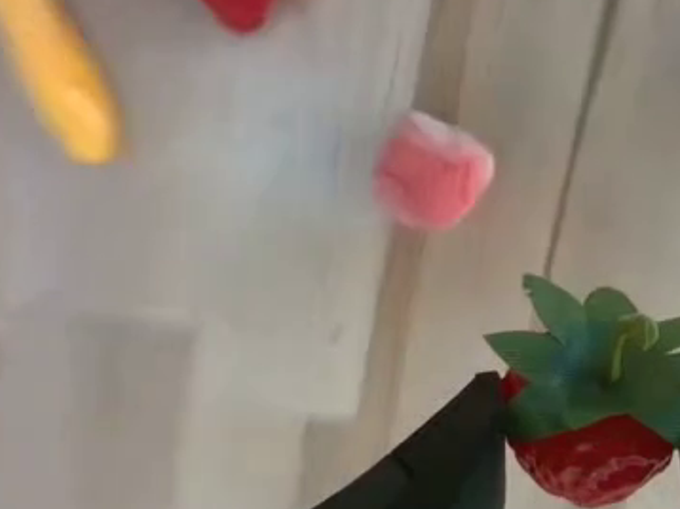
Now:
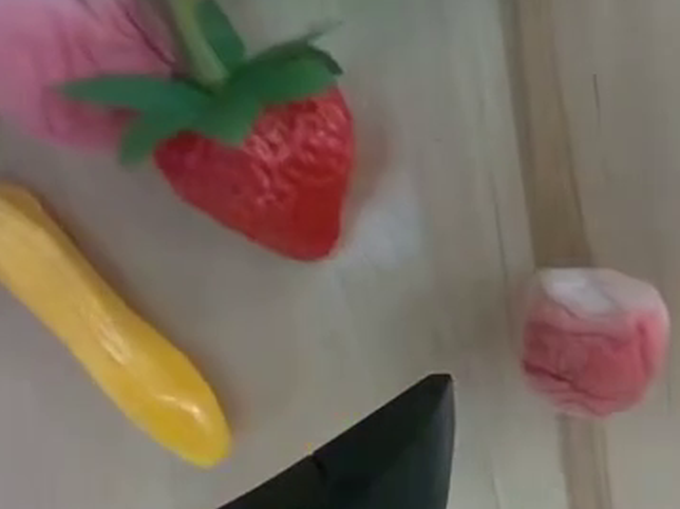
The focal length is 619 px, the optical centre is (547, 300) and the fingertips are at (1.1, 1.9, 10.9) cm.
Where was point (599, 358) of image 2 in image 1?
[430, 172]
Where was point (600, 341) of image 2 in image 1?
[435, 161]
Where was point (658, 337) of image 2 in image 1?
[480, 175]
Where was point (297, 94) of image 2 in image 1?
out of view
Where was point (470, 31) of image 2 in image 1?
out of view
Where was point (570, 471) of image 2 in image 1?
[389, 260]
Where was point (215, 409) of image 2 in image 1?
[112, 116]
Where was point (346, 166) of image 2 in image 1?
out of view
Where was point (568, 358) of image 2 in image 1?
[410, 167]
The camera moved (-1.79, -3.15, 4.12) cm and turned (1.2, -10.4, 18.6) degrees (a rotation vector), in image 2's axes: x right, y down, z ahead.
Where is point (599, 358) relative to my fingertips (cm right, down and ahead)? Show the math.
Match in image 1: (430, 172)
Lens distortion: small
Corrected for the turn = (430, 172) rotated by (-1.2, 10.4, -18.6) degrees = (510, 213)
Disparity in y = 213 − 358 = -145 px
Pixels from centre = 213 − 300 = -87 px
Depth = (focal length × move down − pixels from centre × move ahead) ÷ disparity = (619 × (-3.15) − (-87) × 4.12) ÷ (-145) = (-1949.85 − (-358.44)) ÷ (-145) = -1591.41 ÷ (-145) = 11.0 cm
Right of the camera = (x − centre x) × depth ÷ focal length = (599 − 547) × 11.0 ÷ 619 = 0.9 cm
Down from the camera = (y − centre y) × depth ÷ focal length = (358 − 300) × 11.0 ÷ 619 = 1.0 cm
Offset = (right, down, depth) − fingertips = (0.9, 1.0, 11.0) − (1.1, 1.9, 10.9) = (-0.2, -0.9, 0.1) cm
Between the fingers? yes
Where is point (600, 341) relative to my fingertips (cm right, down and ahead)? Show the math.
Match in image 1: (435, 161)
Lens distortion: small
Corrected for the turn = (435, 161) rotated by (-1.2, 10.4, -18.6) degrees = (512, 201)
Disparity in y = 201 − 341 = -140 px
Pixels from centre = 201 − 300 = -99 px
Depth = (focal length × move down − pixels from centre × move ahead) ÷ disparity = (619 × (-3.15) − (-99) × 4.12) ÷ (-140) = (-1949.85 − (-407.88)) ÷ (-140) = -1541.97 ÷ (-140) = 11.0 cm
Right of the camera = (x − centre x) × depth ÷ focal length = (600 − 547) × 11.0 ÷ 619 = 0.9 cm
Down from the camera = (y − centre y) × depth ÷ focal length = (341 − 300) × 11.0 ÷ 619 = 0.7 cm
Offset = (right, down, depth) − fingertips = (0.9, 0.7, 11.0) − (1.1, 1.9, 10.9) = (-0.2, -1.2, 0.1) cm
Between the fingers? maybe
